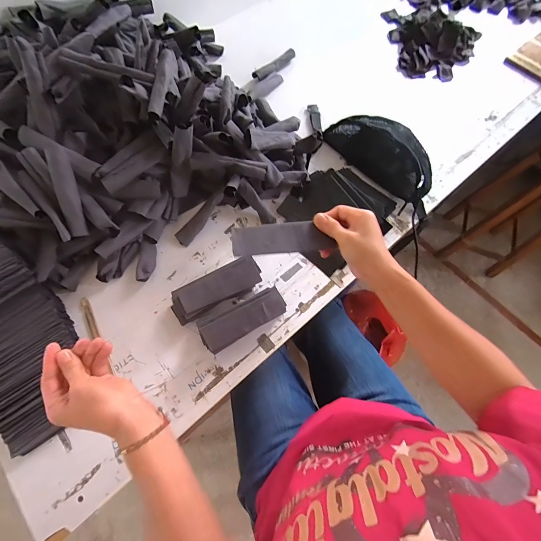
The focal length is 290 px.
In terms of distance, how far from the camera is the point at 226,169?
607 mm

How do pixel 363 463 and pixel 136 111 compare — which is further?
pixel 136 111

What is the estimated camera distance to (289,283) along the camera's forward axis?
22.88 inches

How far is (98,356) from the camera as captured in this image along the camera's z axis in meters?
0.365

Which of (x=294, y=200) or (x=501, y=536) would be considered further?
(x=294, y=200)

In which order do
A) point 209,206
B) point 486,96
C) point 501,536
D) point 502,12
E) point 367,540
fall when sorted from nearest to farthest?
point 501,536
point 367,540
point 209,206
point 486,96
point 502,12

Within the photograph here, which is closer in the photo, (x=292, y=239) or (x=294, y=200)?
(x=292, y=239)

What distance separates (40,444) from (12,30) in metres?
0.773

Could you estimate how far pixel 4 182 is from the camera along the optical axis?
1.642 ft

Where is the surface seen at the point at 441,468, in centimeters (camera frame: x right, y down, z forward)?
(14.8, 17.2, 24.8)

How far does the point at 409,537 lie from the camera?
0.687ft

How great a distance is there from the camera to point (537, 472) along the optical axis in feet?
0.747

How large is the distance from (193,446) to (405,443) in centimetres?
107.6

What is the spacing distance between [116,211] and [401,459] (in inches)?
23.05

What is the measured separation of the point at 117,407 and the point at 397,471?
307mm

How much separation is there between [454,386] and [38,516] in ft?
2.029

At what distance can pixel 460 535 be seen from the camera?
19.8cm

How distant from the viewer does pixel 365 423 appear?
17.27 inches

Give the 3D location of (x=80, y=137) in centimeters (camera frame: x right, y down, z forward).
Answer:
(-35.1, -24.5, 52.8)

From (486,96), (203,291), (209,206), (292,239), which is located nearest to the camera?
(292,239)

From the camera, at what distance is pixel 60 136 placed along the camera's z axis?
1.754 ft

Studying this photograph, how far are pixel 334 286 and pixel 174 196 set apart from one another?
0.377m

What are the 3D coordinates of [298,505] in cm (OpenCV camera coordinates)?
(2.7, 22.8, 27.7)
